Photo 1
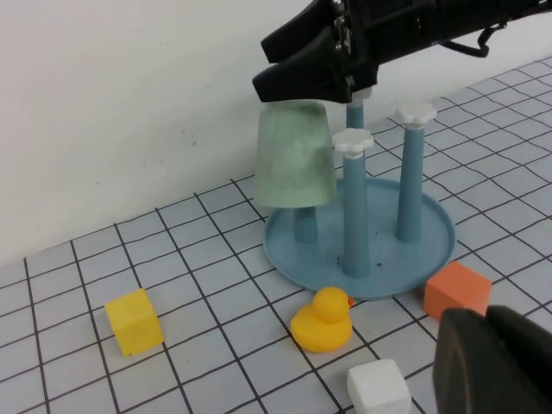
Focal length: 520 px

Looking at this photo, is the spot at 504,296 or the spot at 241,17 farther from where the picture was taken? The spot at 241,17.
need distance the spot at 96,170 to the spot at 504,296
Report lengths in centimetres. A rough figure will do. Approx. 44 cm.
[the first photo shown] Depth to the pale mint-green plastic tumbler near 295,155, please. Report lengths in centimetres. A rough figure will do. Approx. 47 cm.
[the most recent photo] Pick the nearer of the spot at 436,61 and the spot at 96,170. The spot at 96,170.
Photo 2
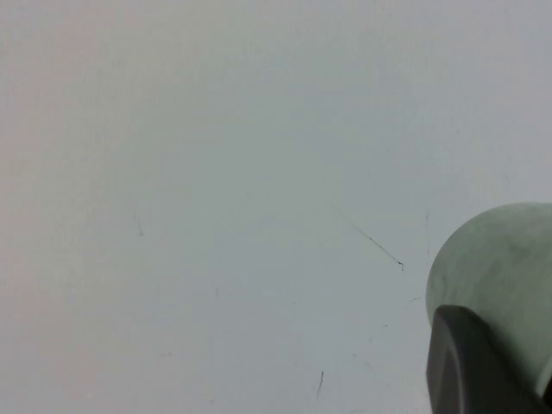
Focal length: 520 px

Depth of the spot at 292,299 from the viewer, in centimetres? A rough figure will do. Approx. 55 cm.
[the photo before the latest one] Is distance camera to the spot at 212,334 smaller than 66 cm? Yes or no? Yes.
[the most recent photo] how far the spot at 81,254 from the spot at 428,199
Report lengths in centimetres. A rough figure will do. Approx. 34 cm.
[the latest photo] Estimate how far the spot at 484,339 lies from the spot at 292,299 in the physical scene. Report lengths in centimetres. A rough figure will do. Approx. 46 cm.
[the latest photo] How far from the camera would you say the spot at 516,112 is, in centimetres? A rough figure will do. Approx. 55 cm.
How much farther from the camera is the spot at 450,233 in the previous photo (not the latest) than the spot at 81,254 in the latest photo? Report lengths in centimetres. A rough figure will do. 8 cm.
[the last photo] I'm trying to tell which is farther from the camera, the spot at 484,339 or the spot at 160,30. The spot at 160,30.
